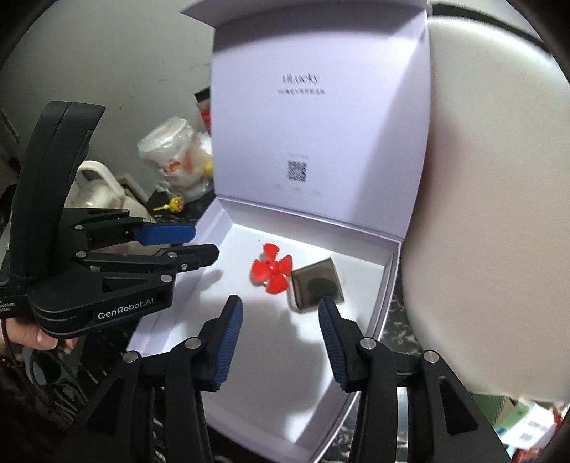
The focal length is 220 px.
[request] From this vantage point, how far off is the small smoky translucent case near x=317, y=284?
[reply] 203 mm
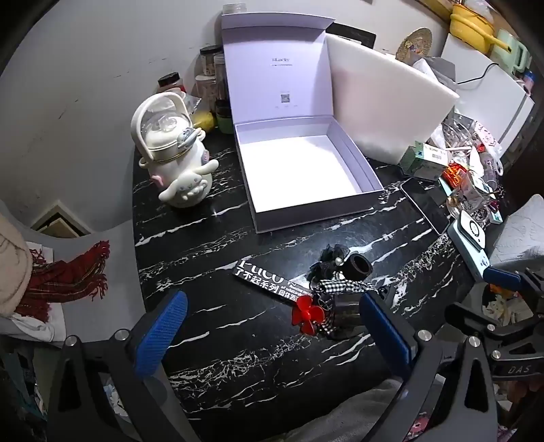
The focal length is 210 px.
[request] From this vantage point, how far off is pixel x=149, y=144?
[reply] 228 mm
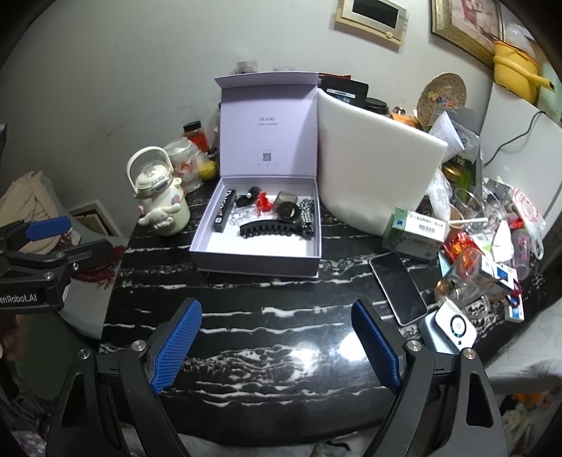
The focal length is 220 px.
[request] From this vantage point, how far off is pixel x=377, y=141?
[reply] 300 mm
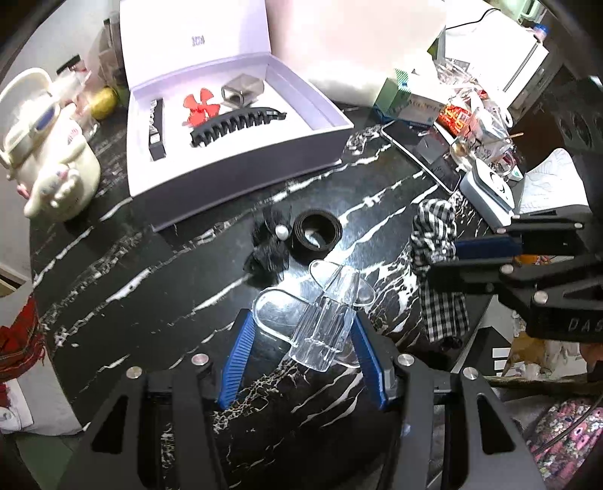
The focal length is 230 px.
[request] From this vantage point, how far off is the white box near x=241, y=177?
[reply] 204 mm
